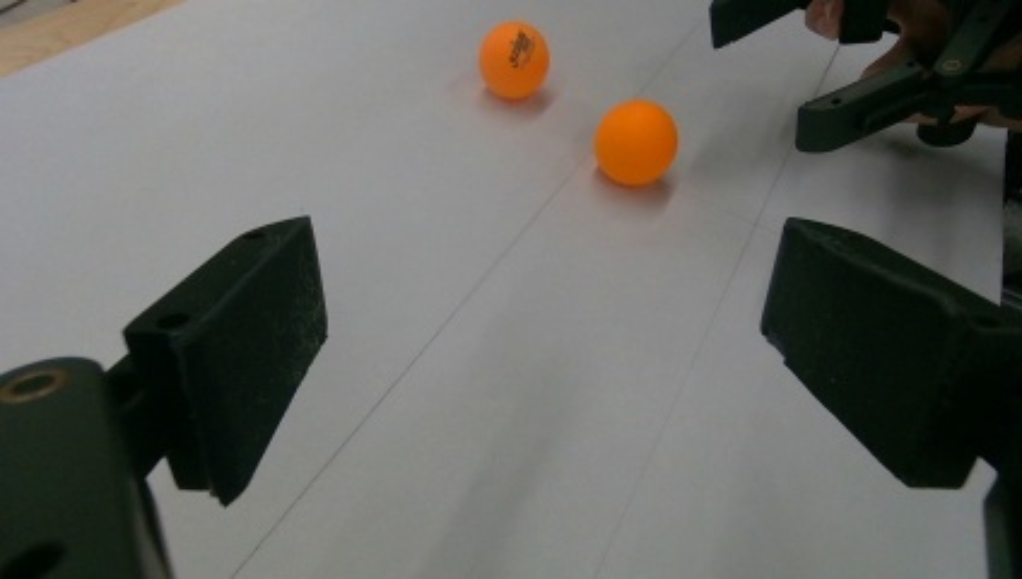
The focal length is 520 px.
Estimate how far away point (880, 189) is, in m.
0.28
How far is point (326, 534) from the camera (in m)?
0.16
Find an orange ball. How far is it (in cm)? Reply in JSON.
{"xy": [512, 51], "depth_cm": 27.7}
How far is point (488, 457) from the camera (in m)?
0.18
